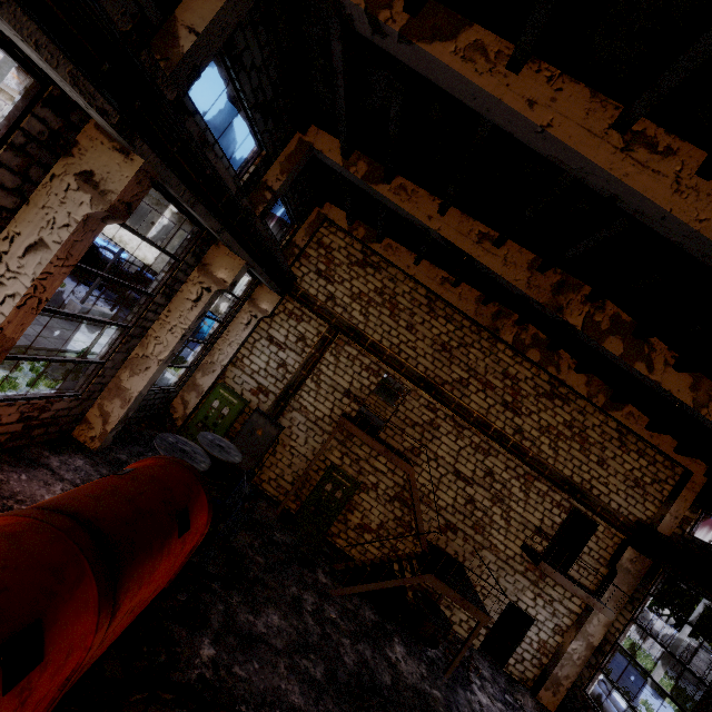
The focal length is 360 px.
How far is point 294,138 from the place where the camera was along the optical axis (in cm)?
972

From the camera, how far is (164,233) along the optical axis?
164ft

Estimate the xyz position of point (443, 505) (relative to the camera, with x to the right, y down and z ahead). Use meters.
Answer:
(3.36, 5.76, 13.71)

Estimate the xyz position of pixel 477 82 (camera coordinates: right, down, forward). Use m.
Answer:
(1.73, -3.88, 5.06)

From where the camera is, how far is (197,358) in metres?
13.3

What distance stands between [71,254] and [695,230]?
887 cm

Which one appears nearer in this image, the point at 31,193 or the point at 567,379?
the point at 31,193

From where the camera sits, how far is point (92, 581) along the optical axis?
4184mm

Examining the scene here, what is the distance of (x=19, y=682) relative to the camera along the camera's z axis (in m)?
3.25

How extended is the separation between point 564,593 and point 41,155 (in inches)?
747

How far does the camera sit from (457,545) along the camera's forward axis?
1362 centimetres

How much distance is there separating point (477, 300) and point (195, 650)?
42.4 feet

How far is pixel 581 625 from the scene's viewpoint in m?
13.1

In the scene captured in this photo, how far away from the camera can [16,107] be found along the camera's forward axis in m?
4.41

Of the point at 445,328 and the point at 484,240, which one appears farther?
the point at 445,328

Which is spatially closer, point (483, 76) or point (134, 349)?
point (483, 76)

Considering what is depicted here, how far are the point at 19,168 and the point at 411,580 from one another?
12.5 m

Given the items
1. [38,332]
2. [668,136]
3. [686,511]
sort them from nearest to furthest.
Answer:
[668,136] < [686,511] < [38,332]

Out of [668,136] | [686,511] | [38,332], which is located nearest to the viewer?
[668,136]

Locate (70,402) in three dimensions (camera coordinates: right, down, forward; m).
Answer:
(-6.84, 1.11, 8.53)

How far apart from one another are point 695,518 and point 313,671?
556 inches

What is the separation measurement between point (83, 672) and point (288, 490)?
893cm

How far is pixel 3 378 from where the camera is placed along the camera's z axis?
9953 mm
